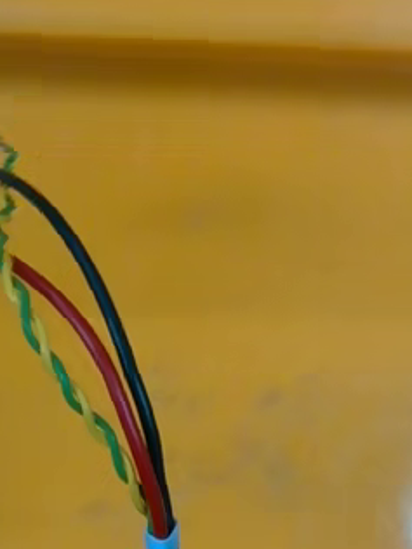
**Question:** depth from camera for the spot at pixel (317, 146)
Use meters. Use a full sentence.
**Answer:** The camera sees the spot at pixel (317, 146) at a depth of 0.210 m.

**Question:** Which is closer to where the photo was taken from, the spot at pixel (186, 56) or the spot at pixel (112, 423)? Use a full sentence.
**Answer:** The spot at pixel (186, 56) and the spot at pixel (112, 423) differ in depth, and the closer of them is the spot at pixel (186, 56).

**Question:** Which one is more in the foreground, the spot at pixel (117, 190) or the spot at pixel (265, 523)? Use a full sentence.
**Answer:** Of the spot at pixel (117, 190) and the spot at pixel (265, 523), the lower depth value goes to the spot at pixel (117, 190).

